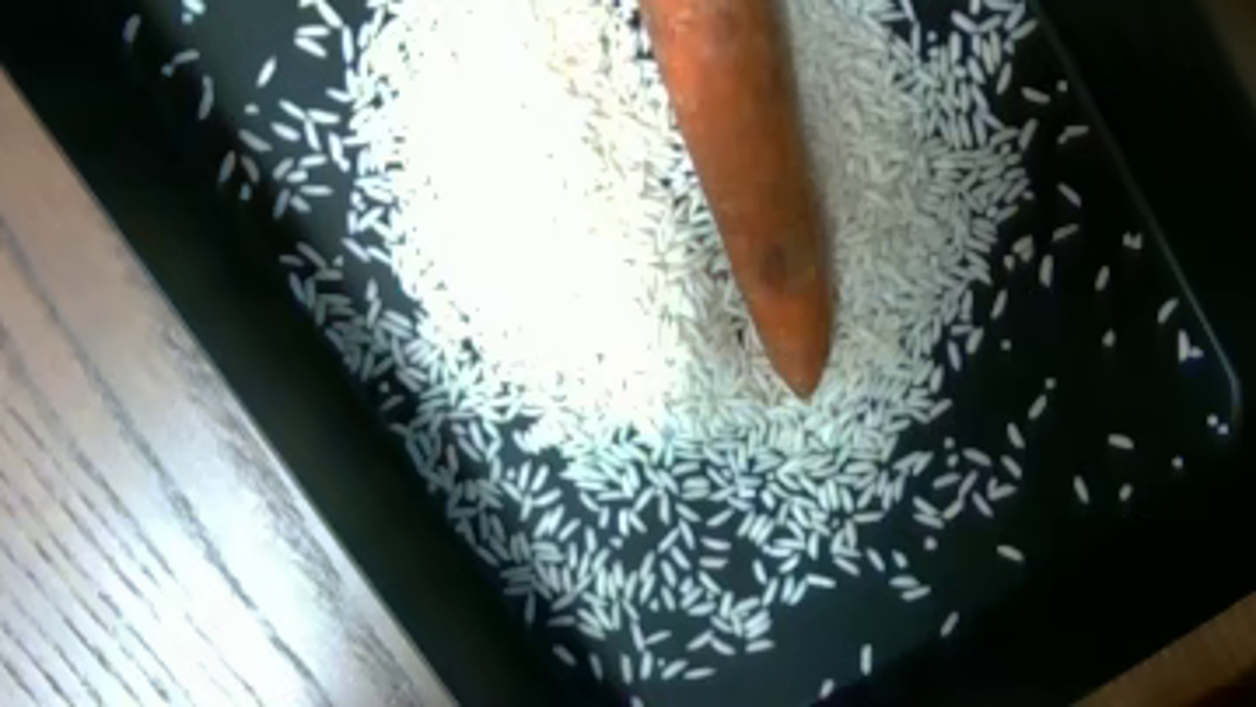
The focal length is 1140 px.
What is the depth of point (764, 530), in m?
0.254
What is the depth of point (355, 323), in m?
0.240
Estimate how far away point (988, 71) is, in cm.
24.1
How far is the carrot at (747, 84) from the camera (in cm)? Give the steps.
Actual span ≈ 2.4 cm
Opposite edges: (674, 100), (794, 74)
Span in the image = √((794 - 674)² + (100 - 74)²) = 123 px
Depth = focal length × actual span / span in the image = 1140 × 2.4 / 123 = 22.2 cm
